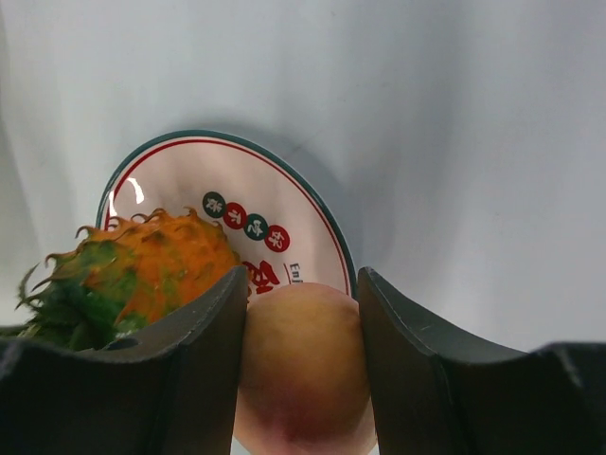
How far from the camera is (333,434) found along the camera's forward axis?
0.108 meters

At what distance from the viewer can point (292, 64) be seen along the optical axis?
0.225m

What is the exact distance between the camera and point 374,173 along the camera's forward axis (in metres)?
0.223

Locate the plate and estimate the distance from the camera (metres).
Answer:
[189,180], 0.249 metres

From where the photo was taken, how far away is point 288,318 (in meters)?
0.121

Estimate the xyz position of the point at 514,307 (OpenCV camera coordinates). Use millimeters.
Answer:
(122, 48, 219)

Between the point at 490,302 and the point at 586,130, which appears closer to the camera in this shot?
the point at 586,130

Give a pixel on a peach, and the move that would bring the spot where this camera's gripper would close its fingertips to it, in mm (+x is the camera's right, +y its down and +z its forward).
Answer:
(303, 370), offset (1, 26, -38)

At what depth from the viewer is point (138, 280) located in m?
0.182

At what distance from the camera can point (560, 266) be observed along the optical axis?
0.206 meters

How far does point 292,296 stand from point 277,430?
4.1cm

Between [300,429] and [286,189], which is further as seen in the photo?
[286,189]

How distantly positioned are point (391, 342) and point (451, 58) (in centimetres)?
16.7

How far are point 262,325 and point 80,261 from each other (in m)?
0.111

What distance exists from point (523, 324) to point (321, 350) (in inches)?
6.44

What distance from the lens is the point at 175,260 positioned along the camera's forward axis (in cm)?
20.1

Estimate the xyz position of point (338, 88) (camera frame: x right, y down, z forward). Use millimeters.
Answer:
(19, -79, 220)

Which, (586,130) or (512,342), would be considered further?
(512,342)

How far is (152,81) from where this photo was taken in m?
0.259
